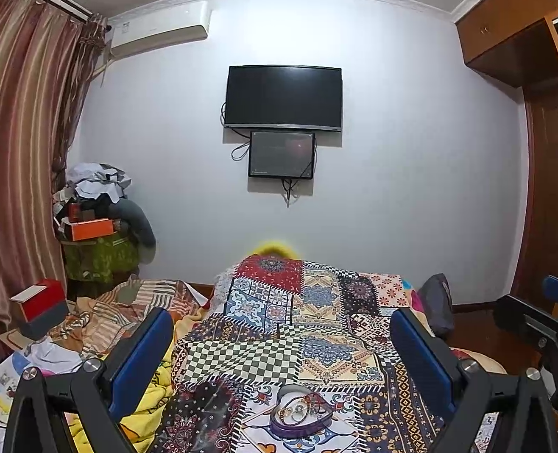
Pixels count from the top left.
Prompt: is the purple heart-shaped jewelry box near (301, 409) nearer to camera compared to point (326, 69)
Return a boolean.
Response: True

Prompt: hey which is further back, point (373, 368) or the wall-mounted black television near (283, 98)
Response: wall-mounted black television near (283, 98)

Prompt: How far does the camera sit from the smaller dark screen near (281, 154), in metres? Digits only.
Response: 1.545

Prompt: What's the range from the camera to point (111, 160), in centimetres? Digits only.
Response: 167.9

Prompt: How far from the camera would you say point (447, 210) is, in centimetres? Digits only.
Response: 159.5

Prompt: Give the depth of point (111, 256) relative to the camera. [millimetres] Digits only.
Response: 1409

